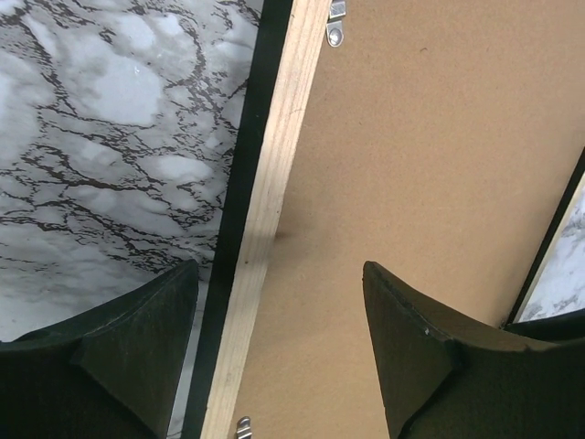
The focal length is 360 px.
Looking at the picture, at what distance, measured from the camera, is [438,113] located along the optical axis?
0.19 metres

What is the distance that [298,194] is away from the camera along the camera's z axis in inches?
6.14

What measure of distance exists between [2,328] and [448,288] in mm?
256

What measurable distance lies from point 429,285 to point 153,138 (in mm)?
202

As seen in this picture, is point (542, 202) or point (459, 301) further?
point (542, 202)

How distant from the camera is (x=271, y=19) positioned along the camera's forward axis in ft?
0.41

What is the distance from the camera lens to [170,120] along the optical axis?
126 mm

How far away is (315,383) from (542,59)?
255 mm

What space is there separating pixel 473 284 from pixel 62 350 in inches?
11.39

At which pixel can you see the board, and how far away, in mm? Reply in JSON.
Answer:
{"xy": [429, 147], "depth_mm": 198}

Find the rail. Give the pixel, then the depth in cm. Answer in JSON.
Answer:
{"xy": [274, 182], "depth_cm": 13.7}

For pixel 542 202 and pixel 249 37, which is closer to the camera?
pixel 249 37

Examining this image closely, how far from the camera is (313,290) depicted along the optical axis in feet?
0.61

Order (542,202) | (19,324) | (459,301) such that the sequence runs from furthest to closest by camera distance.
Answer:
(542,202) → (459,301) → (19,324)

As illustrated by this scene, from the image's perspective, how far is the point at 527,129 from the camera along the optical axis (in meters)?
0.25

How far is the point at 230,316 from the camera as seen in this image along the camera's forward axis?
0.501ft

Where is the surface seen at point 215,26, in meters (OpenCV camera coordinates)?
(-0.028, -0.068, 0.122)

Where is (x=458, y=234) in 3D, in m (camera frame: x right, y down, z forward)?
(0.112, 0.007, 0.246)

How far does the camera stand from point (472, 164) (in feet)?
0.75
